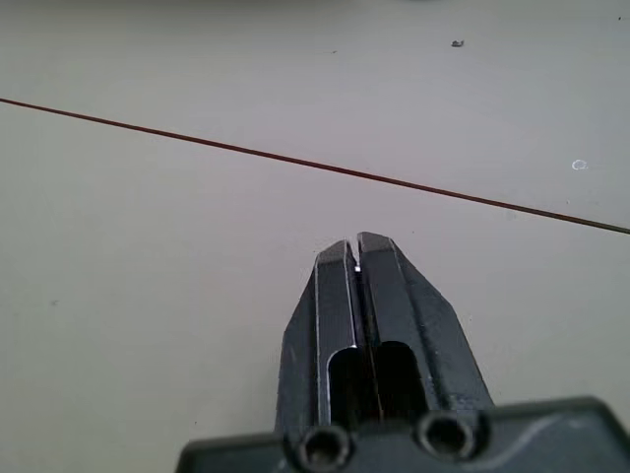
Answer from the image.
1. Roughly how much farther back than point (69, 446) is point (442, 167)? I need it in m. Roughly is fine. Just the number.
0.05
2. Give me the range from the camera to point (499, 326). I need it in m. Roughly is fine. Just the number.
0.10
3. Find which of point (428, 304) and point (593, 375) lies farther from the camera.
point (593, 375)
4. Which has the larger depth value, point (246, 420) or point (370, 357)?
point (246, 420)
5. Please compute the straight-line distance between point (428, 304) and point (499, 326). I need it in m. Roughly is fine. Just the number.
0.05
